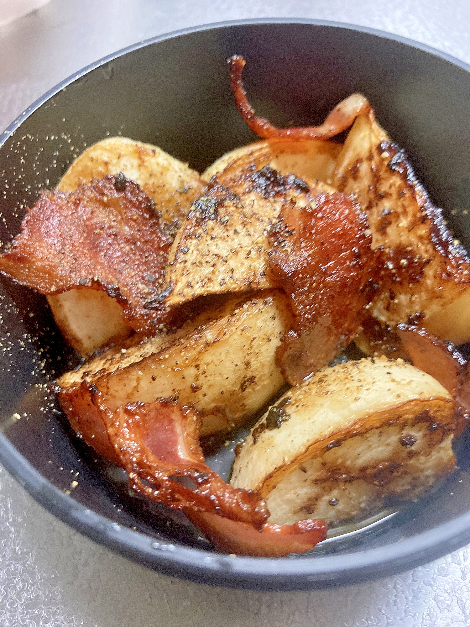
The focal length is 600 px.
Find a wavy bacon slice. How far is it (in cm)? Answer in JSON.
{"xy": [210, 499], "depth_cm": 12.0}
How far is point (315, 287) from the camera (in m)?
0.144
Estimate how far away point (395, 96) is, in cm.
17.0
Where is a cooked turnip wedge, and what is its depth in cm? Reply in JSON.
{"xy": [188, 368], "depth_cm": 13.8}
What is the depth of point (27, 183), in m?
0.157
